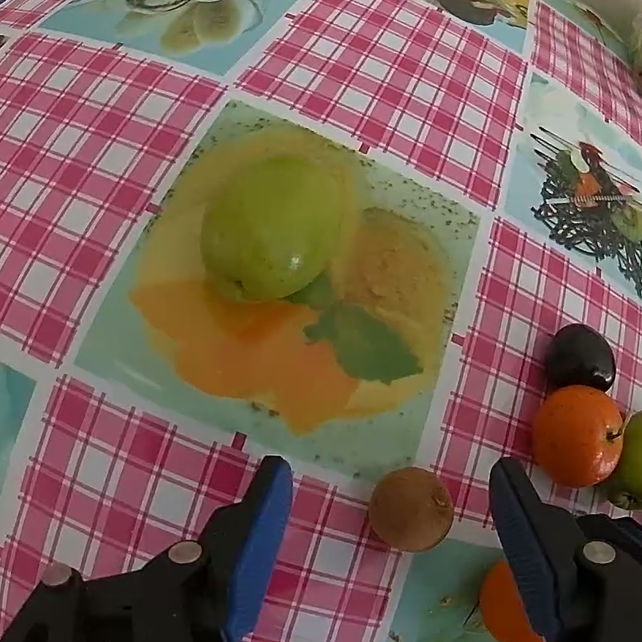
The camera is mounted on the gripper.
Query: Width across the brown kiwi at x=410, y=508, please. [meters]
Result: approx. 0.025 metres
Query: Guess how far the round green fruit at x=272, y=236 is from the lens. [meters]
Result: approx. 0.111 metres
